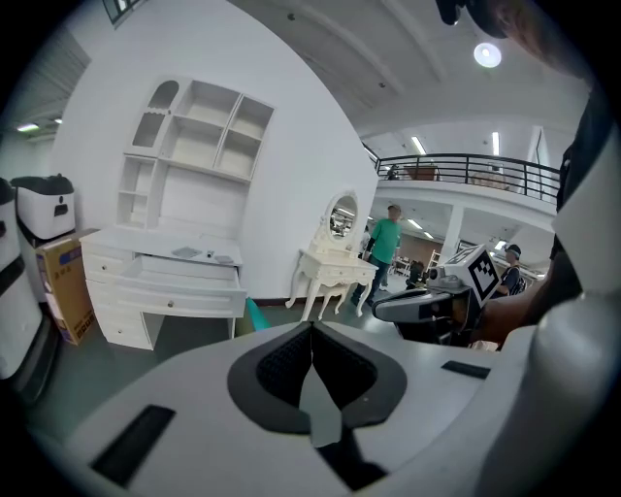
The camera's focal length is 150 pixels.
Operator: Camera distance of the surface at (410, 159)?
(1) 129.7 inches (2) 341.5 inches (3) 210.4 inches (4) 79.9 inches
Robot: 1
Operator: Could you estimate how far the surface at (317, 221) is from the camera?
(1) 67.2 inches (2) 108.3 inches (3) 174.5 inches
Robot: 1
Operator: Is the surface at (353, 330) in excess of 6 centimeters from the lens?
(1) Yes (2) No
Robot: 1
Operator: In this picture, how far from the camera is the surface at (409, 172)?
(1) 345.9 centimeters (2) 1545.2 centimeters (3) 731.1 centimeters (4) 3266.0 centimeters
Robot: 1
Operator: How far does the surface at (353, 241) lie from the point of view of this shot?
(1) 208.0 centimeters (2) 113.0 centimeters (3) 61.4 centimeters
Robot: 1
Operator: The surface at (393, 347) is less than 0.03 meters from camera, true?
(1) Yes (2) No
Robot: 2
